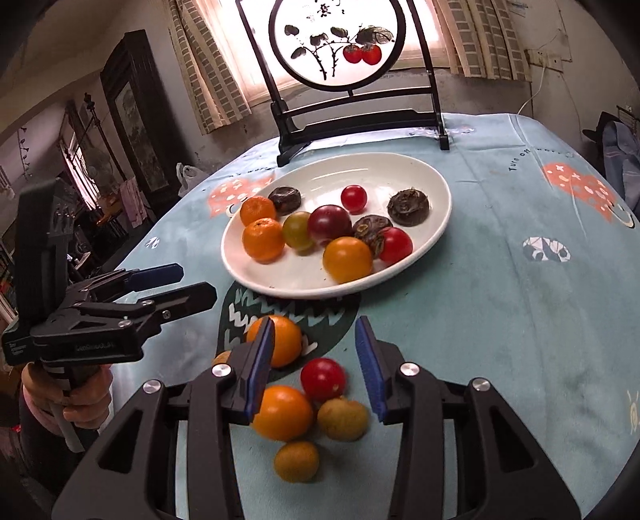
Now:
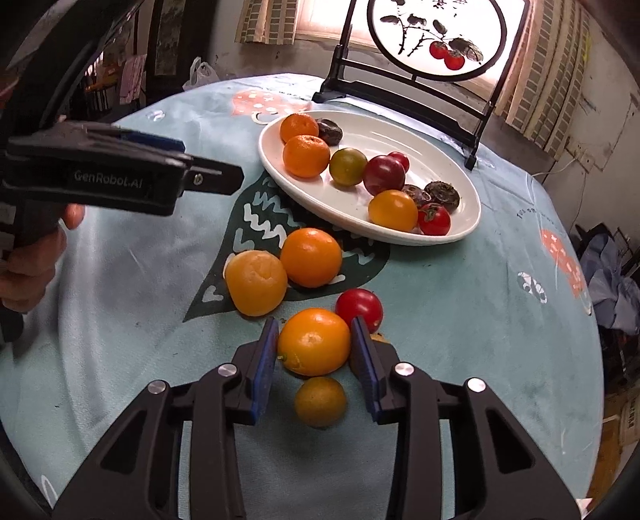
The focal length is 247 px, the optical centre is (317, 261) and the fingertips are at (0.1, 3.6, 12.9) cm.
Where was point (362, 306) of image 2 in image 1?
[321, 375]
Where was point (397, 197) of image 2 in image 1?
[339, 246]
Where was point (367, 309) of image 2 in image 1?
[325, 378]
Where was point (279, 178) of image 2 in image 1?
[237, 278]
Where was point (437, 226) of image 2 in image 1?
[395, 251]
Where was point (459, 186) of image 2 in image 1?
[425, 183]
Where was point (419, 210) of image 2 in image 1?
[371, 244]
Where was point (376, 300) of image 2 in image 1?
[335, 366]
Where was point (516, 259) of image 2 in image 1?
[519, 227]
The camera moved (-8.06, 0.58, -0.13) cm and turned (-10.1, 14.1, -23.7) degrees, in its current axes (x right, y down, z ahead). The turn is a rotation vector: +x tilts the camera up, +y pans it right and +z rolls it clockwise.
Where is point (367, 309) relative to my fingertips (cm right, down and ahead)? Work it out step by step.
Match in image 1: (325, 378)
Lens distortion: small
With the camera's turn undone = (325, 378) rotated by (10.1, -14.1, 23.7) degrees = (228, 314)
Parallax in x = 228 − 367 = -139 px
Pixels from centre = 228 − 317 = -89 px
Depth = (focal length × move right − pixels from centre × move ahead) / parallax = (247 × (-8.06) − (-89) × (-0.13)) / (-139) = (-1990.82 − 11.57) / (-139) = -2002.39 / (-139) = 14.4 cm
Right of the camera = (x − centre x) × depth / focal length = (367 − 317) × 14.4 / 247 = 2.9 cm
Down from the camera = (y − centre y) × depth / focal length = (309 − 261) × 14.4 / 247 = 2.8 cm
Offset = (right, down, depth) − fingertips = (2.9, 2.8, 14.4) − (0.1, 3.6, 12.9) = (2.8, -0.8, 1.5) cm
Between the fingers? no
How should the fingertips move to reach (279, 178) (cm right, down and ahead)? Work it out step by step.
Match in image 1: (237, 278)
Lens distortion: small
With the camera's turn undone = (237, 278) rotated by (10.1, -14.1, 23.7) degrees = (172, 183)
Parallax in x = 172 − 279 = -107 px
Pixels from centre = 172 − 317 = -145 px
Depth = (focal length × move right − pixels from centre × move ahead) / parallax = (247 × (-8.06) − (-145) × (-0.13)) / (-107) = (-1990.82 − 18.85) / (-107) = -2009.67 / (-107) = 18.8 cm
Right of the camera ≈ -3.0 cm
Down from the camera ≈ -6.7 cm
Offset = (right, down, depth) − fingertips = (-3.0, -6.7, 18.8) − (0.1, 3.6, 12.9) = (-3.1, -10.3, 5.9) cm
Between the fingers? no
